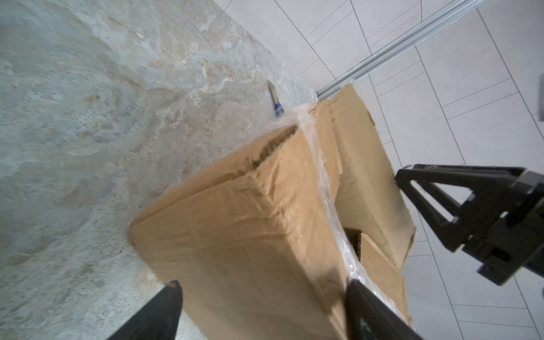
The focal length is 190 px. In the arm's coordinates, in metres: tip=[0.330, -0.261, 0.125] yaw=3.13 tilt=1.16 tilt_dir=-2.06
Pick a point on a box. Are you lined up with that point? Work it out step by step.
Box: at (369, 203)
Spot straight below the gripper: (261, 291)
Gap right in the picture ≈ 0.113 m
Gap up in the picture ≈ 0.066 m
Picture right, in the arm's axes = (cos(yaw), sin(yaw)) = (cos(3.13), sin(3.13)) = (-1.000, 0.012)
Picture up, in the arm's axes = (-sin(yaw), cos(yaw)) = (-0.012, -1.000)
Move = gap right × picture right + gap up × picture up = 0.113 × (-1.000, 0.012) + 0.066 × (-0.012, -1.000) = (-0.114, -0.065) m
New position = tip + move = (0.330, -0.261) + (-0.114, -0.065) = (0.216, -0.326) m
Length of the move = √((-0.114)² + (-0.065)²) = 0.131 m
Lined up (within 0.02 m)? 0.131 ≥ 0.02, so no
